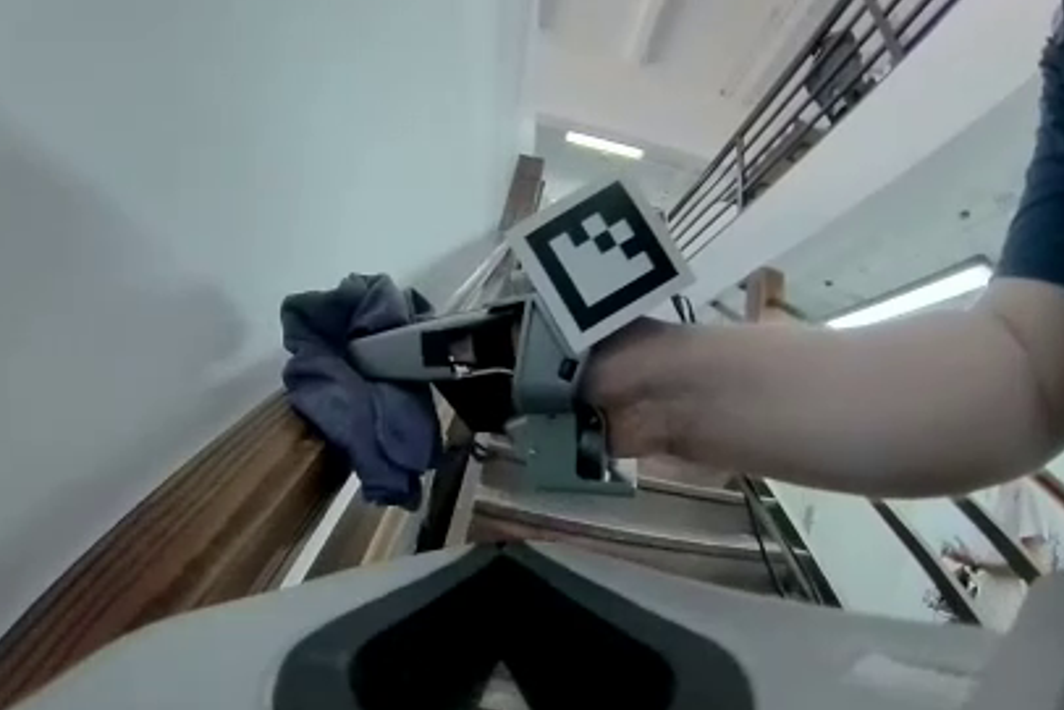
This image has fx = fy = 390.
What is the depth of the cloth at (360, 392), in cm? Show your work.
Actual size: about 7.9 cm
Edges: (290, 399), (428, 387)
Size in the image = sqrt((428 - 290)^2 + (399 - 387)^2) = 139 px
Distance from the camera = focal length * actual size / size in the image = 390 * 7.9 / 139 = 22.2 cm
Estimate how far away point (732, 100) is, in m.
4.092
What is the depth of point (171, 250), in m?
0.159
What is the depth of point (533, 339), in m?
0.178
